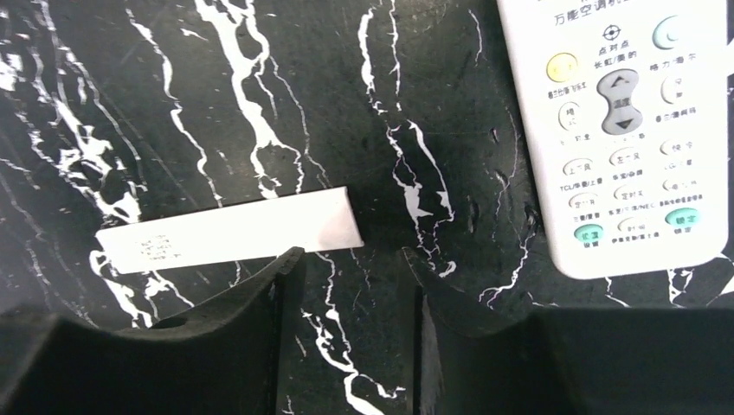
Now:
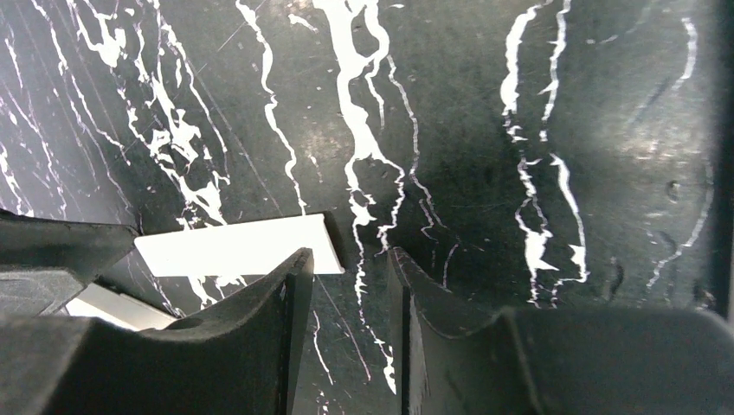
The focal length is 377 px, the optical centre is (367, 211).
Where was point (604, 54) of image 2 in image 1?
[427, 38]
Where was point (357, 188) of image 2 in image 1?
[263, 173]
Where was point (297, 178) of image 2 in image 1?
[210, 174]
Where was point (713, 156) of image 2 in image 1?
[510, 107]
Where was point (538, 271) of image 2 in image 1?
[419, 218]
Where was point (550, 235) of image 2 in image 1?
[420, 186]
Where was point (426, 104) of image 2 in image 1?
[307, 92]
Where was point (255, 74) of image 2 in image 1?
[158, 84]
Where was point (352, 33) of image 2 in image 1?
[237, 40]
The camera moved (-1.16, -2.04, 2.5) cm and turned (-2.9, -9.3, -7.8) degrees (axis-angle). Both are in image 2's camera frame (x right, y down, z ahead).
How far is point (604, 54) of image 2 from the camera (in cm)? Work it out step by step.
In image 1: (427, 38)
Lens distortion: small
With the camera's turn undone = (427, 38) rotated by (2.9, 9.3, 7.8) degrees = (521, 21)
Shift in x = 521 - 604 = -83 px
Pixels from centre = 521 - 367 = 154 px
Depth = (focal length × move right - pixels from centre × move ahead) / shift = (377 × (-1.16) - 154 × 2.5) / (-83) = (-437.32 - 385) / (-83) = -822.32 / (-83) = 9.9 cm
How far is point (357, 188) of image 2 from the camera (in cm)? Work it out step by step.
In image 1: (263, 173)
Lens distortion: small
With the camera's turn undone = (263, 173) rotated by (2.9, 9.3, 7.8) degrees = (333, 146)
Shift in y = 146 - 188 = -42 px
Pixels from centre = 146 - 211 = -65 px
Depth = (focal length × move down - pixels from centre × move ahead) / shift = (377 × (-2.04) - (-65) × 2.5) / (-42) = (-769.08 - (-162.5)) / (-42) = -606.58 / (-42) = 14.4 cm
